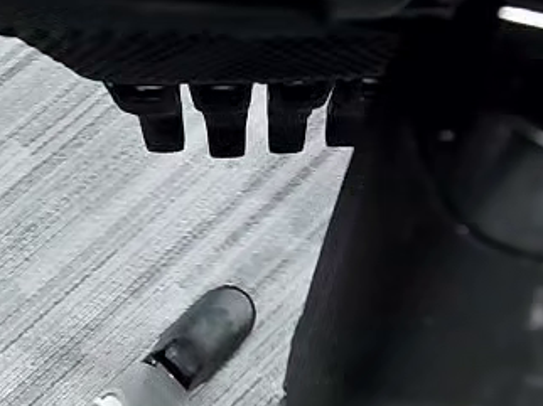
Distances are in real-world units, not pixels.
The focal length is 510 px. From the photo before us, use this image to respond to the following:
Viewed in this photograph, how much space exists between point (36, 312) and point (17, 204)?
0.124m

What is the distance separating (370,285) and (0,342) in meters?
0.587

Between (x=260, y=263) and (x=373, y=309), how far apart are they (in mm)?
525

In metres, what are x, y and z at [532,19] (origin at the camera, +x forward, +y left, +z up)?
(0.052, -0.026, 0.018)

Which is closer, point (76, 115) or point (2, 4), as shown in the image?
point (2, 4)

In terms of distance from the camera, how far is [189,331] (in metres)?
0.537

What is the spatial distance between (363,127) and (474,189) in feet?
0.055

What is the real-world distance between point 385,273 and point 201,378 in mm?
520

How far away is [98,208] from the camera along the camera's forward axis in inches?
22.80

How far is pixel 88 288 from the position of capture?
1.836ft

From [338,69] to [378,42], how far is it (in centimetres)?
1.4

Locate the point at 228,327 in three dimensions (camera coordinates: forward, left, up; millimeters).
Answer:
(548, 46, -135)

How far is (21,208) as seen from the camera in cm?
57.2

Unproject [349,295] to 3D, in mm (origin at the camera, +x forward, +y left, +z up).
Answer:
(62, -10, -11)

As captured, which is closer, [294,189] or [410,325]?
[410,325]

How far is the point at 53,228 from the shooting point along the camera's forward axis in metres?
0.571

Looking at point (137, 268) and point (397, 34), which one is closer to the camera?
point (397, 34)

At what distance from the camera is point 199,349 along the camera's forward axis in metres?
0.531

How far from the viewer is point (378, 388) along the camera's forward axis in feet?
0.199

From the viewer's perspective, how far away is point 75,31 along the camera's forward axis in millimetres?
66

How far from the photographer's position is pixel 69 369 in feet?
1.773
